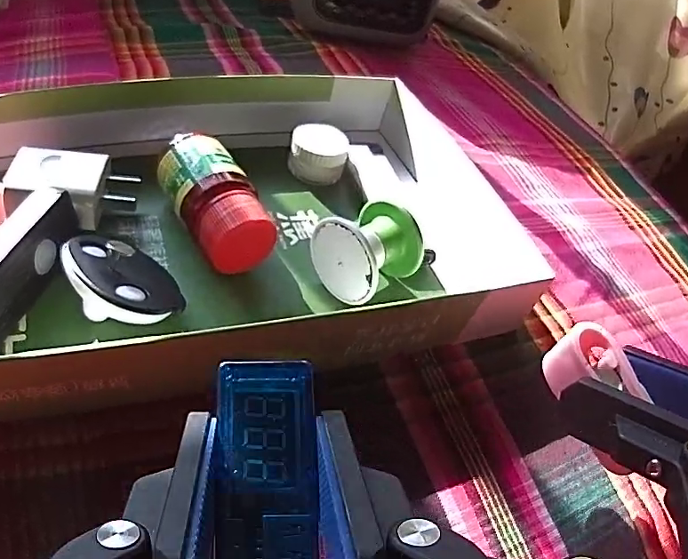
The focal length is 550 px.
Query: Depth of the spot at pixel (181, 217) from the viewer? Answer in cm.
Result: 20.4 centimetres.
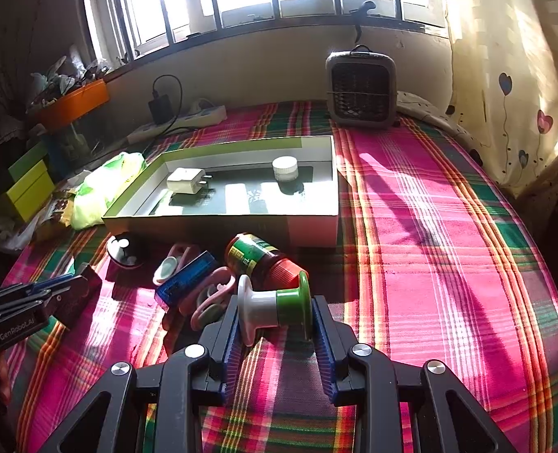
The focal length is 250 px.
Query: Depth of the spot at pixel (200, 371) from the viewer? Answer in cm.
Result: 6.9 centimetres.
